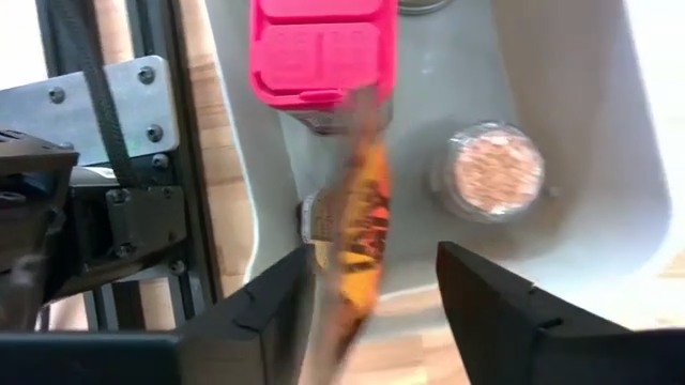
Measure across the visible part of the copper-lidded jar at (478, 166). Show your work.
Real size ≈ 3.7 cm
Endpoints: (444, 148), (536, 198)
Apparent size = √((536 − 444)² + (198 − 148)²) = 105 px
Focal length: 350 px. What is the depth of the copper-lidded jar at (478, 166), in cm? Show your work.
Depth = focal length × real size ÷ apparent size = 350 × 3.7 ÷ 105 = 12.3 cm
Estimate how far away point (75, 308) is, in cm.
21.5
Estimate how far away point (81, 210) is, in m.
0.124
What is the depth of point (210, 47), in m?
0.201
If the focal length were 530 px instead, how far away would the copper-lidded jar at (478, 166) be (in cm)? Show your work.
Depth = focal length × real size ÷ apparent size = 530 × 3.7 ÷ 105 = 18.7 cm
